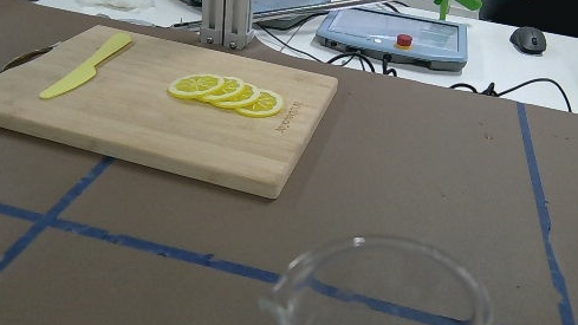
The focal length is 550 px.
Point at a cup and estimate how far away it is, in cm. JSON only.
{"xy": [376, 312], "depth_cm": 36.4}
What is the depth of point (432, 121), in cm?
64.4
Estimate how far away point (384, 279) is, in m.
0.396
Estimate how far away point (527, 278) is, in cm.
43.2
